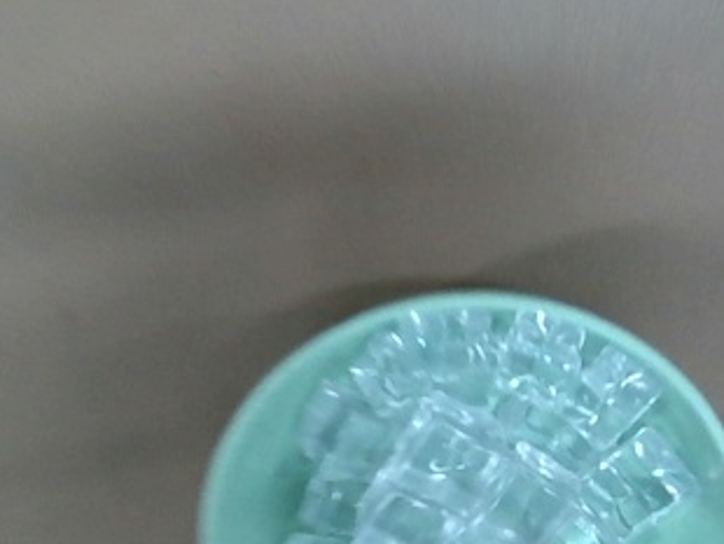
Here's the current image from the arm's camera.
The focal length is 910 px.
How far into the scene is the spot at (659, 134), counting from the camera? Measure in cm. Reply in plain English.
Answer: Somewhere near 23.8 cm.
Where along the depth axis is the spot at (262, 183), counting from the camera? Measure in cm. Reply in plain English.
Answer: Maybe 25.5 cm.
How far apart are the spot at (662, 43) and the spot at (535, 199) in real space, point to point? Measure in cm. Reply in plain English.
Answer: I'd say 5.2 cm.
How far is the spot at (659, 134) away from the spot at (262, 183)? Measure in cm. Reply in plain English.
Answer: Just about 10.8 cm.
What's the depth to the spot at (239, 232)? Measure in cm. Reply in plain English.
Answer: I'd estimate 25.9 cm.
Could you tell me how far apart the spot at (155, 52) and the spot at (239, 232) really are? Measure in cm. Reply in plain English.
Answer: My estimate is 5.2 cm.
